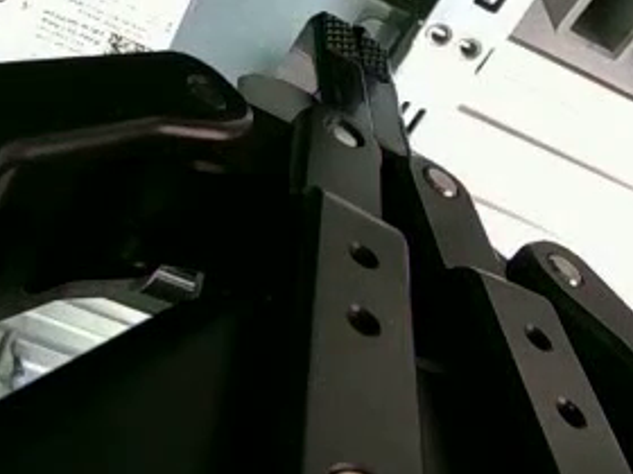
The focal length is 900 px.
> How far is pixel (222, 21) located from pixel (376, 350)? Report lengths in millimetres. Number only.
131
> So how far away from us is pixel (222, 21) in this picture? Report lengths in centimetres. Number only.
19.7
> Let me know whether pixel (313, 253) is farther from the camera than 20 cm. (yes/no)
No.
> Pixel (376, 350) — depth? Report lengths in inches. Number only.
3.3
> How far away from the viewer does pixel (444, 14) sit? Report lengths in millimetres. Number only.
179
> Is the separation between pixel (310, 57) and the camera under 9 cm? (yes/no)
No.
